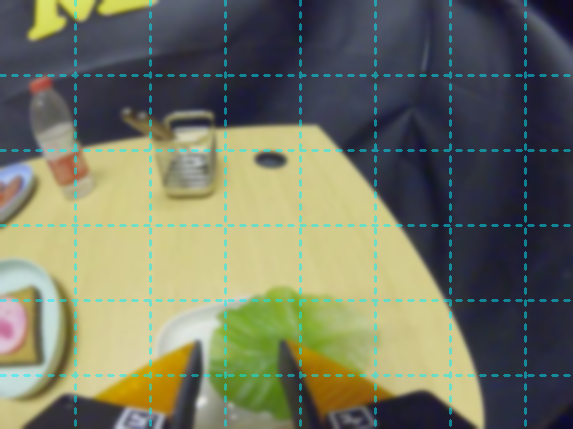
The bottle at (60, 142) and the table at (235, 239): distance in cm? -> 30 cm
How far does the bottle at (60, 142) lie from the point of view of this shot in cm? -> 27 cm
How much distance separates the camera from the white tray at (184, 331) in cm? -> 21 cm
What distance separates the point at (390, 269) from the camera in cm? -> 30 cm
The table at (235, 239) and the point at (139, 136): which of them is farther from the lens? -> the point at (139, 136)
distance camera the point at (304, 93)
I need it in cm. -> 68 cm
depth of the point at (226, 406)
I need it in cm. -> 16 cm
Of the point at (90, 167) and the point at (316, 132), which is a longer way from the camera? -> the point at (316, 132)
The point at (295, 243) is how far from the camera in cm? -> 32 cm
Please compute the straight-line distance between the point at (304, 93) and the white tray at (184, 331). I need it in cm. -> 70 cm
